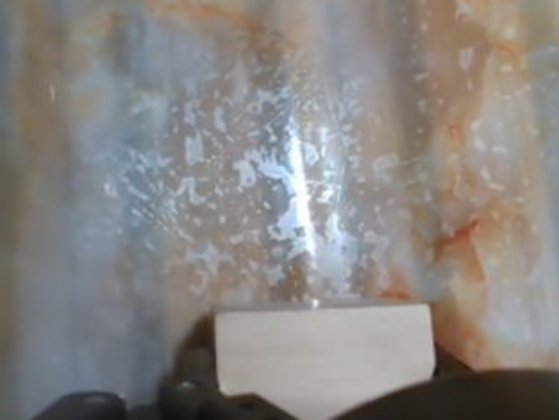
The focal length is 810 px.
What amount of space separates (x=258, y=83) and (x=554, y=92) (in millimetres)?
97

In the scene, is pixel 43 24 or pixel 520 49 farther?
pixel 520 49

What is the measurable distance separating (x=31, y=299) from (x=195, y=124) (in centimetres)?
7.6

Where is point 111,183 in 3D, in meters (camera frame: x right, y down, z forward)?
(-0.053, -0.008, 0.252)

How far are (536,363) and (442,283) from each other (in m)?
0.037

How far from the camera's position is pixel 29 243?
0.246 m

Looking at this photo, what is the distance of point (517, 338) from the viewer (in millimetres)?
264

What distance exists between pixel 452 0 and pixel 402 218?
76mm

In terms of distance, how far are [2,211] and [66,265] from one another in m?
0.027

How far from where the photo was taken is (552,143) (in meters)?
0.274

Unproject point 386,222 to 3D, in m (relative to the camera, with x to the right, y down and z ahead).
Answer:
(0.034, 0.004, 0.263)

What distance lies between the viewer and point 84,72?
0.840 ft

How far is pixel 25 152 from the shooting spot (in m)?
0.250

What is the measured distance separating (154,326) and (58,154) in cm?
6.2

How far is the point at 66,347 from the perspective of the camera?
0.244m

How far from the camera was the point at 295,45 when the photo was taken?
0.267 m

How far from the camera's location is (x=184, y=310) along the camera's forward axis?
250mm

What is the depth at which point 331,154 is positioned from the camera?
264 mm

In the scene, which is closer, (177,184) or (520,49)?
(177,184)

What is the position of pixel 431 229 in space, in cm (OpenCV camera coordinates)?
(4.8, 0.6, 26.5)

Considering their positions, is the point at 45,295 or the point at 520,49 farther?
the point at 520,49
